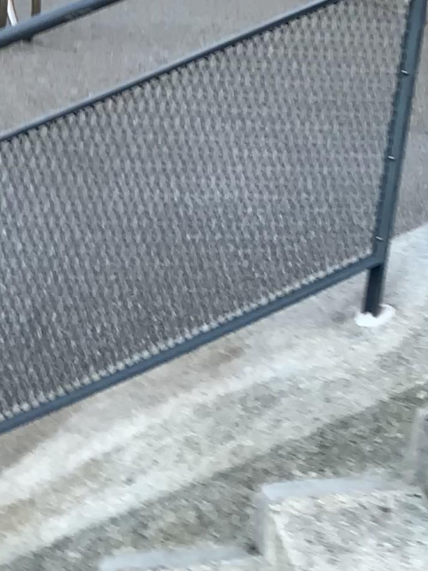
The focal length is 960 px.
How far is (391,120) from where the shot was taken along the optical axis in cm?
201

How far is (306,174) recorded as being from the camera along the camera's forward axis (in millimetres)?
2018

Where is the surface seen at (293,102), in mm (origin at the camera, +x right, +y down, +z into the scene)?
(163, -376, 1948)

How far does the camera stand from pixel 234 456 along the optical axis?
6.55 feet

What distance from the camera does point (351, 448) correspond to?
1.97 m

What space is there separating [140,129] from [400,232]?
2.64 ft

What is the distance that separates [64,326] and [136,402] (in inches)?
11.8

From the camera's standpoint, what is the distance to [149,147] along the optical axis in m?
1.93

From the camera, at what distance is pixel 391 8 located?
1896mm

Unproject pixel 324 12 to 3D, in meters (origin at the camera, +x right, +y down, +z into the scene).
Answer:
(0.22, -0.54, 1.87)

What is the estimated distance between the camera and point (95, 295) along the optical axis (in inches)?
80.1

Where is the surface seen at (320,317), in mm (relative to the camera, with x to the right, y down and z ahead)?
(255, 76, 2320)

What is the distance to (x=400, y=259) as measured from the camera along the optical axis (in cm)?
229

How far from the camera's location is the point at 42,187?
1.93 metres
